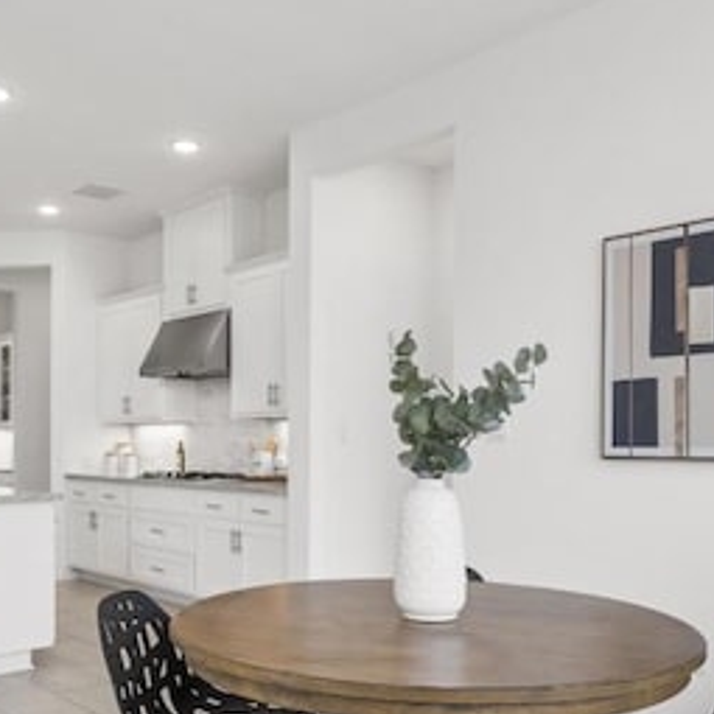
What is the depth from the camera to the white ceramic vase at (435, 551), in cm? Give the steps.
Edges: (431, 477), (430, 623)
True size parallel to the image plane ≈ 33.1 cm
Size in pixels = √((431 − 430)² + (623 − 477)²) = 146 px
Focal length ≈ 870 px
Distance = focal length × true size ÷ size in pixels = 870 × 33.1 ÷ 146 = 197.2 cm
